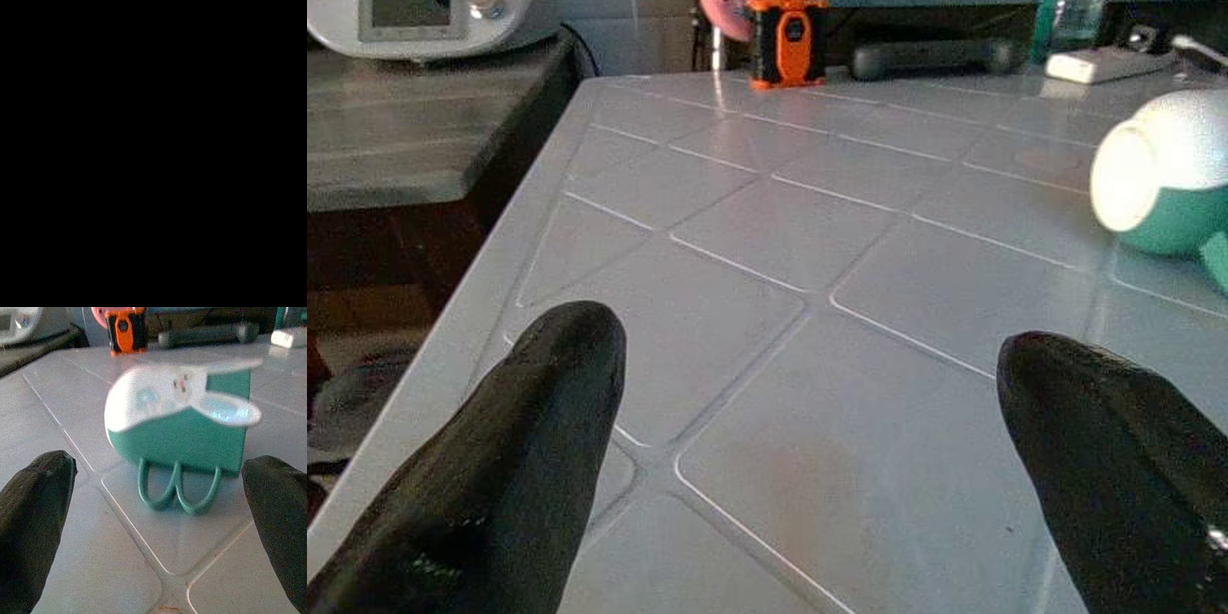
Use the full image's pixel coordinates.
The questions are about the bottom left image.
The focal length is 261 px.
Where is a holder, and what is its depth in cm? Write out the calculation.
Pixel: (180, 429)
Edge pixels: (181, 366), (188, 512)
Span in the image = √((188 − 181)² + (512 − 366)²) = 146 px
Physical span ≈ 9.6 cm
Depth = focal length × physical span / span in the image = 261 × 9.6 / 146 = 17.2 cm
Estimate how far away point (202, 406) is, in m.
0.159
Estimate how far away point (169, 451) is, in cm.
17.8
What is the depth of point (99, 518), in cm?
17.2
